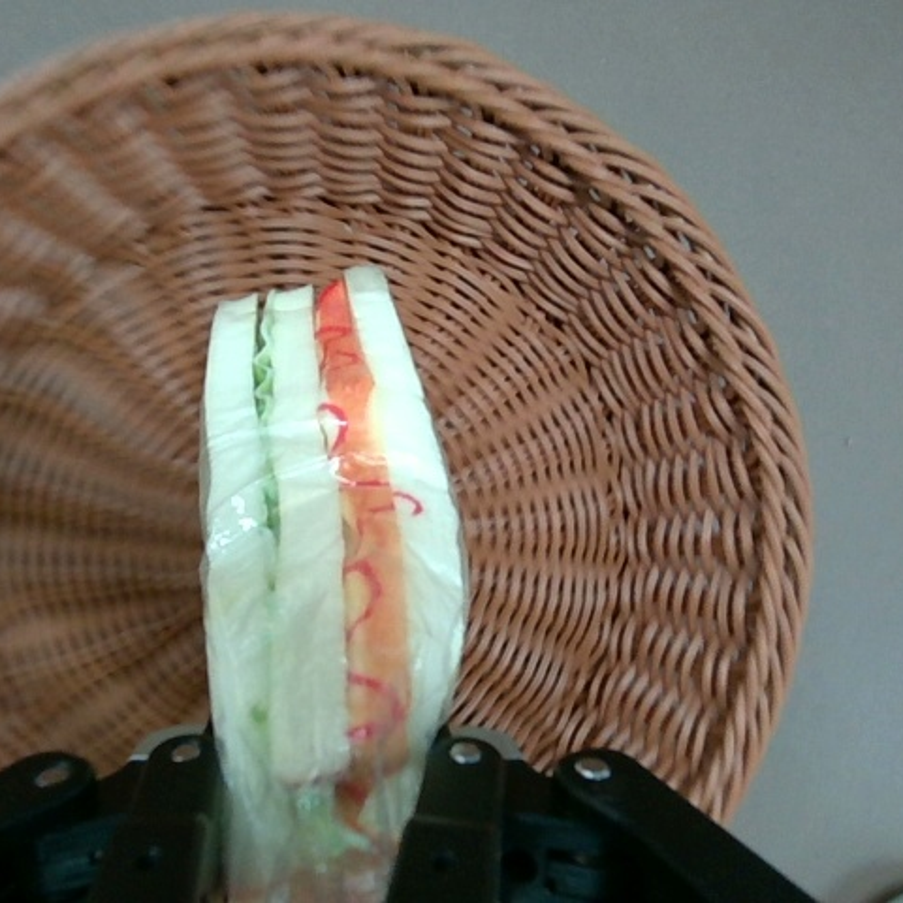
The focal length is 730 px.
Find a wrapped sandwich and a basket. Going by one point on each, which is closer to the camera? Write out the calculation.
Wrapped sandwich: at (328, 565), depth ≈ 13.6 cm
Basket: at (612, 452), depth ≈ 24.8 cm
Comparison: 13.6 < 24.8
Answer: wrapped sandwich
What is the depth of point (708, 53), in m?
0.259
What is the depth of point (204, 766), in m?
0.117
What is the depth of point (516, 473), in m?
0.241
